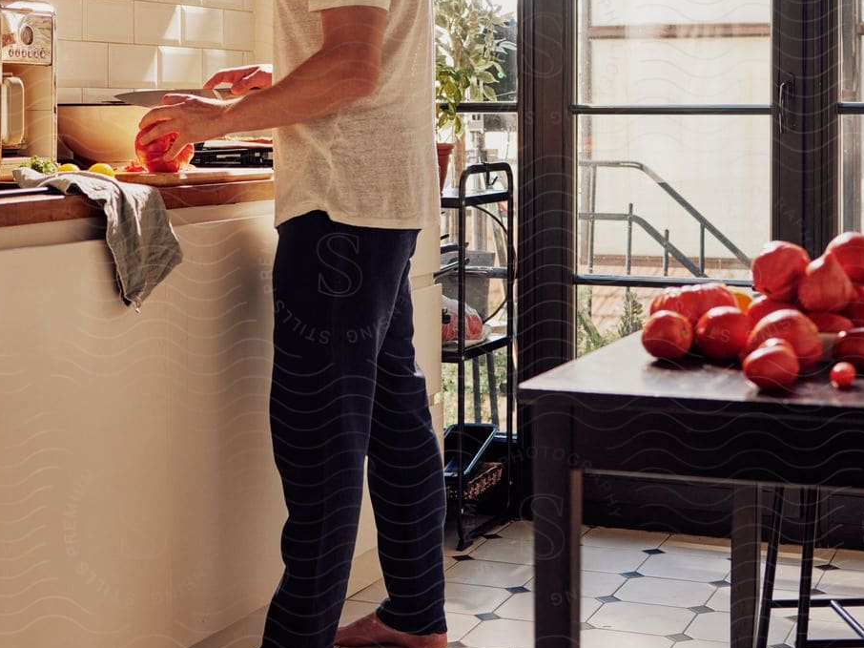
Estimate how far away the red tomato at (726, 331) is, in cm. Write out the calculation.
Edge pixels: (722, 305), (722, 363)
Actual span ≈ 6.4 cm
Span in pixels = 363 - 305 = 58 px
Focal length ≈ 1540 px
Distance from the camera = focal length · actual span / span in pixels = 1540 · 6.4 / 58 = 169.9 cm
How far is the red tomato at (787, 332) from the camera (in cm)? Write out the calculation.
Edge pixels: (752, 328), (822, 356)
Actual span ≈ 8.1 cm
Span in pixels = √((822 - 752)² + (356 - 328)²) = 75 px
Distance from the camera = focal length · actual span / span in pixels = 1540 · 8.1 / 75 = 166.3 cm
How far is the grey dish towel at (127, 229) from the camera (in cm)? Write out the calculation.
Edge pixels: (17, 169), (139, 307)
Actual span ≈ 29.1 cm
Span in pixels = √((139 - 17)² + (307 - 169)²) = 184 px
Distance from the camera = focal length · actual span / span in pixels = 1540 · 29.1 / 184 = 243.6 cm
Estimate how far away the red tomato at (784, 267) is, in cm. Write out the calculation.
Edge pixels: (782, 241), (782, 301)
Actual span ≈ 7.0 cm
Span in pixels = 301 - 241 = 60 px
Distance from the camera = focal length · actual span / span in pixels = 1540 · 7.0 / 60 = 179.7 cm
